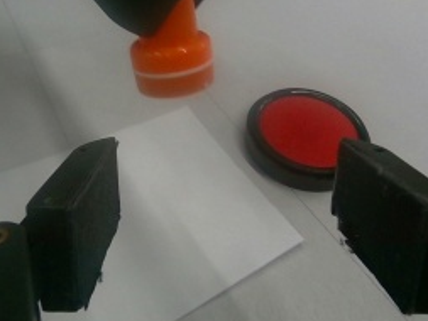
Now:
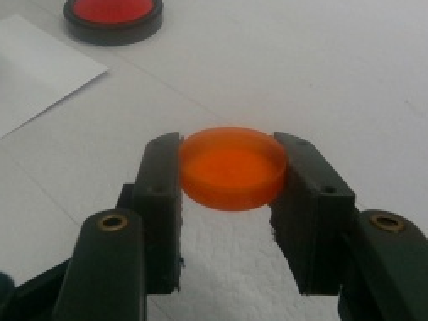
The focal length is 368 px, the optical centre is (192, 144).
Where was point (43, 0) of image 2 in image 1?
[216, 91]
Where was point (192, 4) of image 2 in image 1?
[398, 137]
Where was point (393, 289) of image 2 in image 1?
on the gripper
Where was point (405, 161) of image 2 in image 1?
out of view
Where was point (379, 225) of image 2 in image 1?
on the gripper
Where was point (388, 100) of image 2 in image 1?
out of view
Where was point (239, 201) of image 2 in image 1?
moved
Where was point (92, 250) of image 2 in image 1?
on the gripper
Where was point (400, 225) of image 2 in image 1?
on the gripper
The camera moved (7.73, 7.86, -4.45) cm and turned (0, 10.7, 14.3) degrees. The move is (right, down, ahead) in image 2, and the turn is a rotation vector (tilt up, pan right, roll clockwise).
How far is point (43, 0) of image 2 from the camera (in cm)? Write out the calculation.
Match in image 1: (216, 91)
Lens distortion: small
Without the rotation = (216, 91) rotated by (0, -10.7, -14.3) degrees = (134, 95)
Parallax in y = 95 − 0 = 95 px
Pixels from centre = 95 − 144 = -49 px
Depth = (focal length × move down − pixels from centre × move ahead) ÷ parallax = (368 × 7.86 − (-49) × (-4.45)) ÷ 95 = (2892.48 − 218.05) ÷ 95 = 2674.43 ÷ 95 = 28.2 cm
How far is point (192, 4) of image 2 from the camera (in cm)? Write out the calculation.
Match in image 1: (398, 137)
Lens distortion: small
Without the rotation = (398, 137) rotated by (0, -10.7, -14.3) degrees = (309, 99)
Parallax in x = 309 − 192 = 117 px
Pixels from centre = 309 − 192 = 117 px
Depth = (focal length × move right − pixels from centre × move ahead) ÷ parallax = (368 × 7.73 − 117 × (-4.45)) ÷ 117 = (2844.64 − (-520.65)) ÷ 117 = 3365.29 ÷ 117 = 28.8 cm
